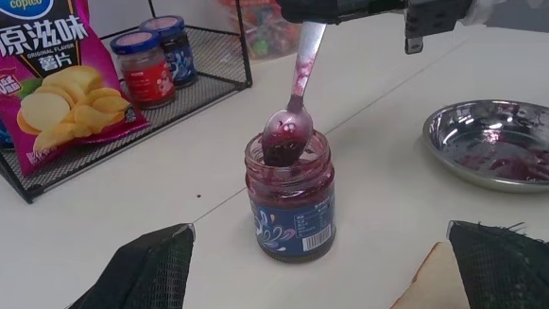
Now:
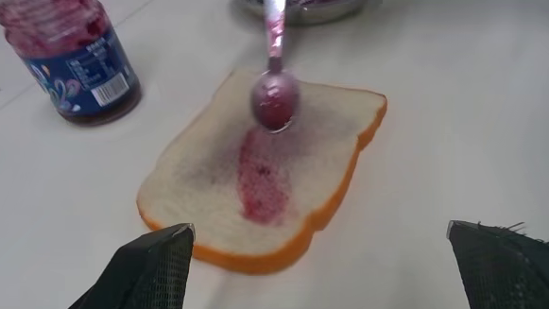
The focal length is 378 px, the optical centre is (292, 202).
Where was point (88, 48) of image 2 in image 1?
[316, 206]
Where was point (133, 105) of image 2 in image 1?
[328, 248]
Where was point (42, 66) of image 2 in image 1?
[271, 215]
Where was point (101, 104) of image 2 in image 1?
[305, 250]
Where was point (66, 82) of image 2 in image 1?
[285, 230]
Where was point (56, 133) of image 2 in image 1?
[252, 262]
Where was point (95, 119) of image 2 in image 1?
[294, 260]
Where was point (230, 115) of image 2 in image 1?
[440, 302]
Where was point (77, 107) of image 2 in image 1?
[283, 248]
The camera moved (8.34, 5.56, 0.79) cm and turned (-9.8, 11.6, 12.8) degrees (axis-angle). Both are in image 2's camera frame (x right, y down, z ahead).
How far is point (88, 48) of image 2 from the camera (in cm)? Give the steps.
Same point in image 1: (316, 206)
Lens distortion: small
With the camera's turn undone = (316, 206) rotated by (9.8, -11.6, -12.8) degrees = (232, 144)
Disparity in x = 232 − 88 = 144 px
Pixels from centre = 232 − 292 = -60 px
Depth = (focal length × move right − pixels from centre × move ahead) / disparity = (378 × 8.34 − (-60) × 0.79) / 144 = (3152.52 − (-47.4)) / 144 = 3199.92 / 144 = 22.2 cm
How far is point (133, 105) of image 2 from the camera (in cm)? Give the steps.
Same point in image 1: (328, 248)
Lens distortion: small
With the camera's turn undone = (328, 248) rotated by (9.8, -11.6, -12.8) degrees = (254, 183)
Disparity in x = 254 − 133 = 121 px
Pixels from centre = 254 − 292 = -38 px
Depth = (focal length × move right − pixels from centre × move ahead) / disparity = (378 × 8.34 − (-38) × 0.79) / 121 = (3152.52 − (-30.02)) / 121 = 3182.54 / 121 = 26.3 cm
